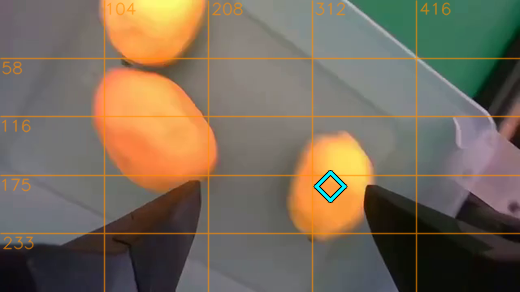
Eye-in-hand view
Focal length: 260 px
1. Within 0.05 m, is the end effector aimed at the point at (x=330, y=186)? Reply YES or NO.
YES
